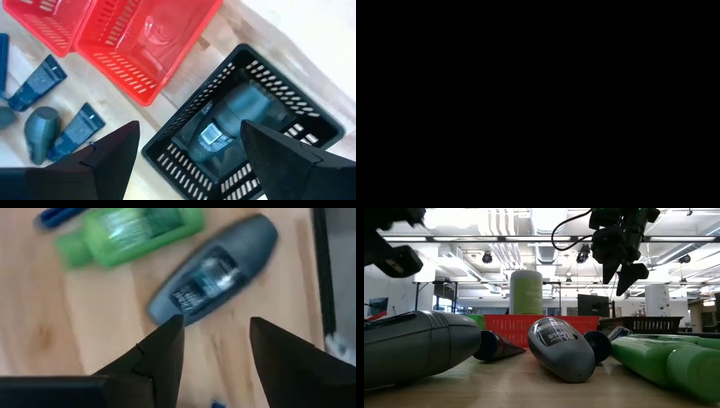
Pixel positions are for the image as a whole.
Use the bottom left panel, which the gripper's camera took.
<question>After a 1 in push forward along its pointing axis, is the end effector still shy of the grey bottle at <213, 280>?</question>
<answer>Yep.</answer>
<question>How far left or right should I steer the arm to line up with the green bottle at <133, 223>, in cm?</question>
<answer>5.0 cm to the left, more or less.</answer>
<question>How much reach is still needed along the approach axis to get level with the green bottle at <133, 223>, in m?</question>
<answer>About 0.063 m along the axis.</answer>
